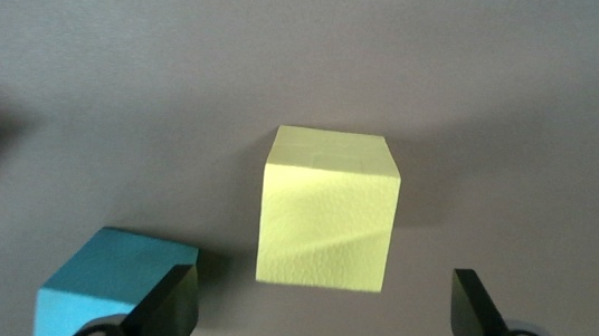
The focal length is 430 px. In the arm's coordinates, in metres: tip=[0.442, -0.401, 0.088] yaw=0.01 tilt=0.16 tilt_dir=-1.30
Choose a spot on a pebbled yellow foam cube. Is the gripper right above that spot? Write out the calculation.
Pebbled yellow foam cube: pixel (330, 193)
Going straight down, the gripper lands at: (326, 242)
Offset right in the picture: about 0.002 m
Offset up in the picture: about 0.024 m
Picture right, in the arm's axes = (cos(yaw), sin(yaw)) = (cos(0.01), sin(0.01)) = (1.000, 0.010)
Picture up, in the arm's axes = (-sin(yaw), cos(yaw)) = (-0.010, 1.000)
Move = offset right * picture right + offset up * picture up = 0.002 * (1.000, 0.010) + 0.024 * (-0.010, 1.000) = (0.002, 0.024) m
New position = tip + move = (0.442, -0.401) + (0.002, 0.024) = (0.444, -0.377) m
Length of the move = sqrt(0.002^2 + 0.024^2) = 0.024 m
Lined up (within 0.02 m)? 0.024 >= 0.02, so no
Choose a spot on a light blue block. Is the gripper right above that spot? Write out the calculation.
Light blue block: pixel (119, 266)
Going straight down, the gripper lands at: (326, 242)
Offset right in the picture: about -0.114 m
Offset up in the picture: about -0.028 m
Picture right, in the arm's axes = (cos(yaw), sin(yaw)) = (cos(0.01), sin(0.01)) = (1.000, 0.010)
Picture up, in the arm's axes = (-sin(yaw), cos(yaw)) = (-0.010, 1.000)
Move = offset right * picture right + offset up * picture up = -0.114 * (1.000, 0.010) + (-0.028) * (-0.010, 1.000) = (-0.114, -0.029) m
New position = tip + move = (0.442, -0.401) + (-0.114, -0.029) = (0.328, -0.430) m
Length of the move = sqrt((-0.114)^2 + (-0.029)^2) = 0.118 m
Lined up (within 0.02 m)? 0.118 >= 0.02, so no
